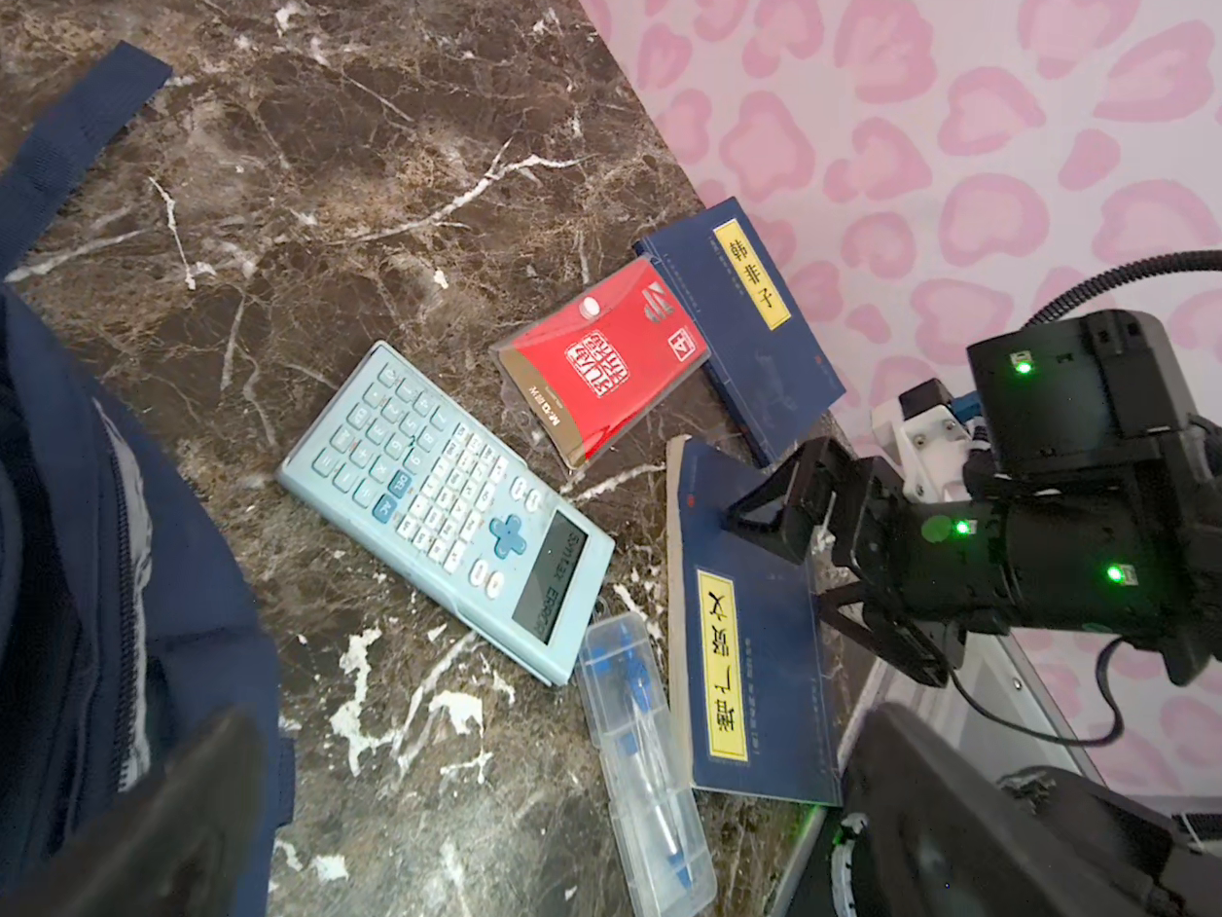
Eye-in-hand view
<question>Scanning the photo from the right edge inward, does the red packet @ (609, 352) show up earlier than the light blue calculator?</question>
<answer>yes</answer>
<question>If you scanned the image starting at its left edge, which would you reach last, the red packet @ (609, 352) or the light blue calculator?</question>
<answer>the red packet</answer>
